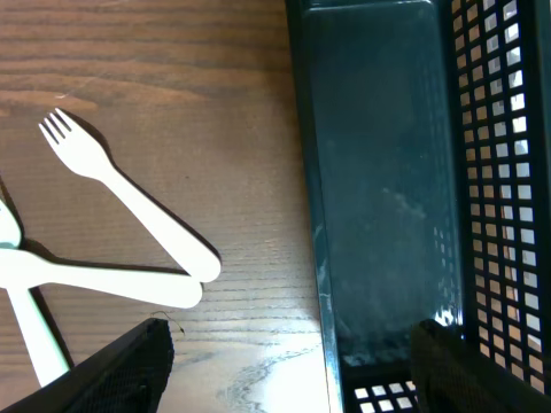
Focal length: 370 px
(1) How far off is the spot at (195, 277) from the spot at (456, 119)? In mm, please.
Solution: 213
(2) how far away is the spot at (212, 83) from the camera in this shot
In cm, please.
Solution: 26.0
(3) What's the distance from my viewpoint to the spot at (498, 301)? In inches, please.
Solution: 9.2
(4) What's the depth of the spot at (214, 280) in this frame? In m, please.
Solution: 0.268
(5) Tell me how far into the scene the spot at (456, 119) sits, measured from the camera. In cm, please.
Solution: 25.4
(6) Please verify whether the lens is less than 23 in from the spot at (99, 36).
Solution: yes
